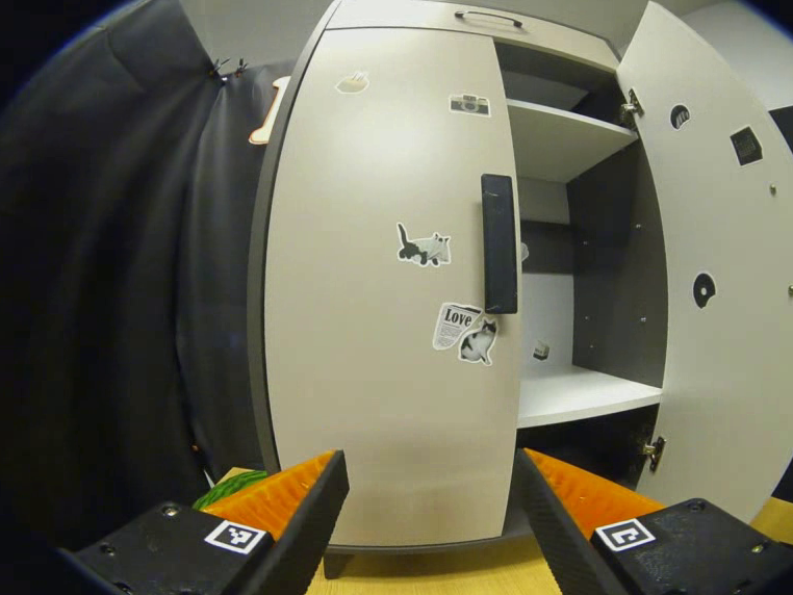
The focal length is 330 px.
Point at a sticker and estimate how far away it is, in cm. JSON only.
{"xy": [423, 250], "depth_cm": 30.0}
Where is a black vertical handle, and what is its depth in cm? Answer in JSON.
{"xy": [496, 184], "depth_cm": 27.2}
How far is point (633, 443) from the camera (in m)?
0.412
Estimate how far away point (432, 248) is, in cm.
30.1
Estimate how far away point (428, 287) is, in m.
0.301
